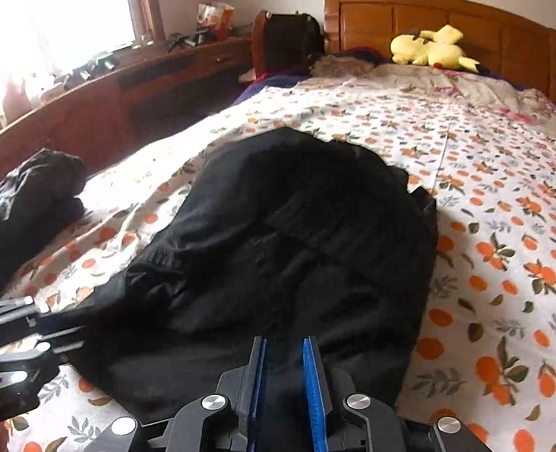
Input: How far away from the viewer does point (443, 116) sit, in centimetres? Return JSON.
Output: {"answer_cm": 70.1}
Input: Depth-wise, point (80, 447) or point (477, 295): which comes first? Return JSON.
Output: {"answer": "point (80, 447)"}
Input: Compared to point (209, 402), how much farther from the lens is point (99, 208), in centimetres? Return JSON.
Output: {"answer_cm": 41.1}
Input: Is point (468, 93) out past 50 cm from the camera? Return JSON.
Output: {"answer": true}
Input: distance camera point (329, 41)
(in centimetres) Return JSON.
Output: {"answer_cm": 160.4}
Input: If I drew a straight line from point (99, 208) to point (80, 447), how long would it be, in centimetres? Return JSON.
Output: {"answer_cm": 44.0}
Input: I'm wondering how far point (477, 295) is from point (443, 116). (in centimetres) Return JSON.
Output: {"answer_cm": 67.0}
